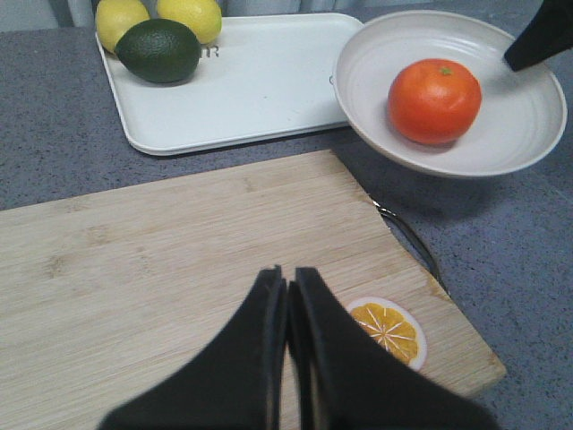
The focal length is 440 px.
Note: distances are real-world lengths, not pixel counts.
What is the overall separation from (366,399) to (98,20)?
0.533 meters

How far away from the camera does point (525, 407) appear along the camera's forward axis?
28.2 cm

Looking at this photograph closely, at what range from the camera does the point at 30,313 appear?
0.268m

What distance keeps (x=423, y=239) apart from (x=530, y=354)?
4.42 inches

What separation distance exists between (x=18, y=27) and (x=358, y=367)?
2.041 ft

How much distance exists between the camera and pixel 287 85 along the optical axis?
526 mm

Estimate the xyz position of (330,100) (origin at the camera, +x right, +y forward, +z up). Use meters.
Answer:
(0.051, 0.513, 0.110)

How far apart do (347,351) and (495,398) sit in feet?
0.857

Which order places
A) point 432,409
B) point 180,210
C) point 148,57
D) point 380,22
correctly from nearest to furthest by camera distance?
point 432,409, point 180,210, point 380,22, point 148,57

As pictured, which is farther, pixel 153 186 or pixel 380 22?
pixel 380 22

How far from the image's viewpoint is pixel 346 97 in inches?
14.92

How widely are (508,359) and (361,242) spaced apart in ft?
0.417

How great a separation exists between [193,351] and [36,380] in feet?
0.277

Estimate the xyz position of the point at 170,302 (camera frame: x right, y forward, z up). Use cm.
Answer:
(-7.6, 28.6, -7.0)

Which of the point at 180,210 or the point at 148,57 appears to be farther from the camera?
the point at 148,57

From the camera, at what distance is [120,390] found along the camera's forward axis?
24.4 centimetres

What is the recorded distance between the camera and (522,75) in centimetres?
40.6

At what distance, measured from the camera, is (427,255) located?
0.359 meters

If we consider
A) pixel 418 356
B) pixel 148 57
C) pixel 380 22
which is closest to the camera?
pixel 418 356

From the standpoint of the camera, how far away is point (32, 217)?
31.9cm

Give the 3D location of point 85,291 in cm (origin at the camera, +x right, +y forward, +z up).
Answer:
(-12.9, 28.3, -6.2)

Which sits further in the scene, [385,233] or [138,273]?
[385,233]

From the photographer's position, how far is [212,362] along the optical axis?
0.074 meters
